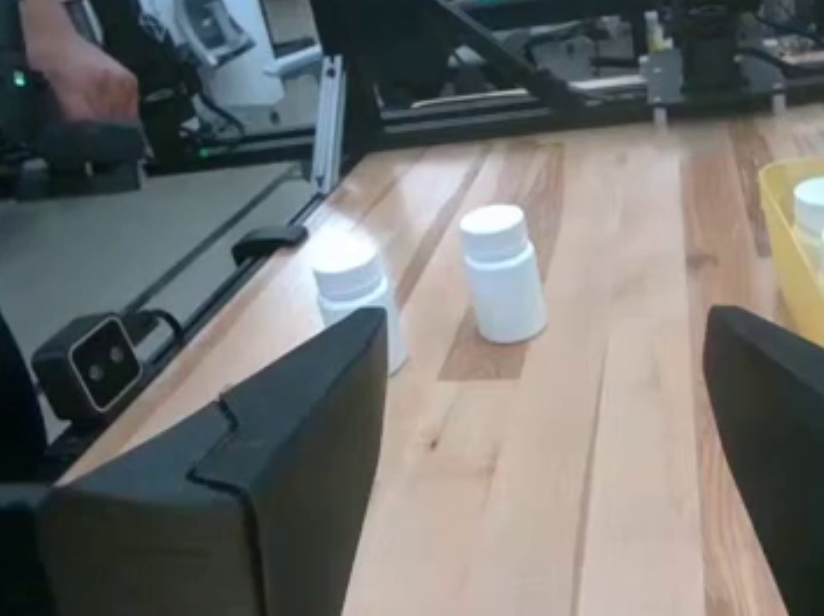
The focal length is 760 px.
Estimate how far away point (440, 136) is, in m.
0.797
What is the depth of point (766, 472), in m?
0.088
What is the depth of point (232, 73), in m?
3.577
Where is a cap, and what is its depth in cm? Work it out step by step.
Position in the image: (491, 227)
Endpoints: (463, 233), (526, 233)
Span in pixels = 526 - 463 = 63 px
Physical span ~ 3.4 cm
Depth = focal length * physical span / span in pixels = 760 * 3.4 / 63 = 41.0 cm
